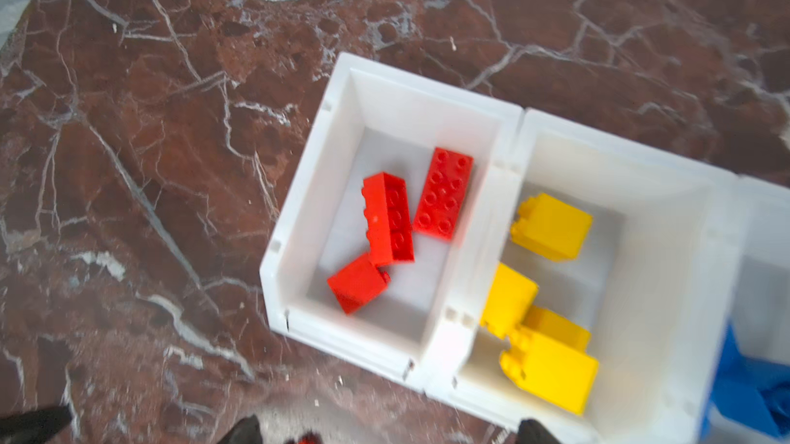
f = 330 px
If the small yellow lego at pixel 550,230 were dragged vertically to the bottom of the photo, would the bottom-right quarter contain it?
yes
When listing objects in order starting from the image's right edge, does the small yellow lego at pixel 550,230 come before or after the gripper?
before
